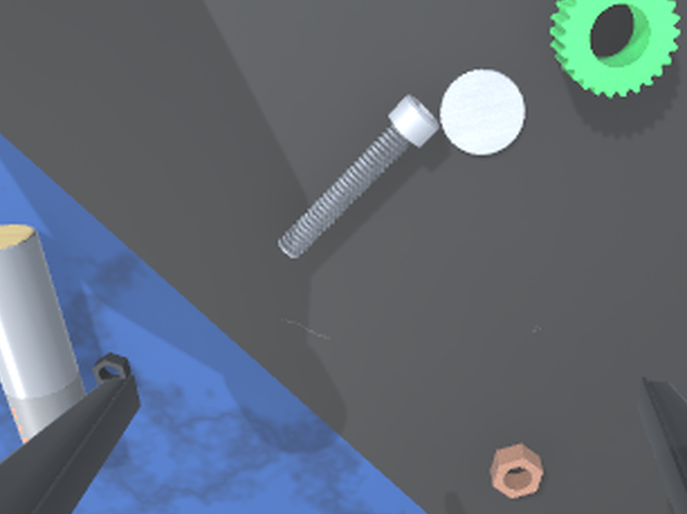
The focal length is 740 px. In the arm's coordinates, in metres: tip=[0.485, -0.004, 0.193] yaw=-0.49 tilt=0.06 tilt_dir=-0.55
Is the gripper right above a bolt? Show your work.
Bolt: pixel (362, 173)
Spot straight below the gripper: (397, 150)
Gap right in the image: about -0.009 m
Gap up in the image: about -0.004 m
Image right, in the arm's axes = (cos(yaw), sin(yaw)) = (cos(-0.49), sin(-0.49)) = (0.882, -0.471)
Image up, in the arm's axes = (-sin(yaw), cos(yaw)) = (0.471, 0.882)
Move = gap right * image right + gap up * image up = -0.009 * (0.882, -0.471) + (-0.004) * (0.471, 0.882) = (-0.010, 0.001) m
Goal = tip + move = (0.485, -0.004) + (-0.010, 0.001) = (0.475, -0.003) m
Distance to move = sqrt((-0.010)^2 + 0.001^2) = 0.010 m
Lined up (within 0.02 m)? 0.010 < 0.02, so yes
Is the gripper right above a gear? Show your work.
Gear: pixel (640, 43)
Spot straight below the gripper: (397, 150)
Gap right in the image: about 0.065 m
Gap up in the image: about 0.031 m
Image right, in the arm's axes = (cos(yaw), sin(yaw)) = (cos(-0.49), sin(-0.49)) = (0.882, -0.471)
Image up, in the arm's axes = (-sin(yaw), cos(yaw)) = (0.471, 0.882)
Move = gap right * image right + gap up * image up = 0.065 * (0.882, -0.471) + 0.031 * (0.471, 0.882) = (0.072, -0.003) m
Goal = tip + move = (0.485, -0.004) + (0.072, -0.003) = (0.557, -0.007) m
Distance to move = sqrt(0.072^2 + (-0.003)^2) = 0.072 m
Lined up (within 0.02 m)? 0.072 >= 0.02, so no
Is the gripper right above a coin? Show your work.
Coin: pixel (481, 111)
Spot straight below the gripper: (397, 150)
Gap right in the image: about 0.024 m
Gap up in the image: about 0.012 m
Image right, in the arm's axes = (cos(yaw), sin(yaw)) = (cos(-0.49), sin(-0.49)) = (0.882, -0.471)
Image up, in the arm's axes = (-sin(yaw), cos(yaw)) = (0.471, 0.882)
Move = gap right * image right + gap up * image up = 0.024 * (0.882, -0.471) + 0.012 * (0.471, 0.882) = (0.027, -0.001) m
Goal = tip + move = (0.485, -0.004) + (0.027, -0.001) = (0.512, -0.005) m
Distance to move = sqrt(0.027^2 + (-0.001)^2) = 0.027 m
Lined up (within 0.02 m)? 0.027 >= 0.02, so no
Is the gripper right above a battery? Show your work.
Battery: pixel (21, 322)
Spot straight below the gripper: (397, 150)
Gap right in the image: about -0.108 m
Gap up in the image: about -0.043 m
Image right, in the arm's axes = (cos(yaw), sin(yaw)) = (cos(-0.49), sin(-0.49)) = (0.882, -0.471)
Image up, in the arm's axes = (-sin(yaw), cos(yaw)) = (0.471, 0.882)
Move = gap right * image right + gap up * image up = -0.108 * (0.882, -0.471) + (-0.043) * (0.471, 0.882) = (-0.116, 0.013) m
Goal = tip + move = (0.485, -0.004) + (-0.116, 0.013) = (0.369, 0.009) m
Distance to move = sqrt((-0.116)^2 + 0.013^2) = 0.117 m
Lined up (within 0.02 m)? 0.117 >= 0.02, so no
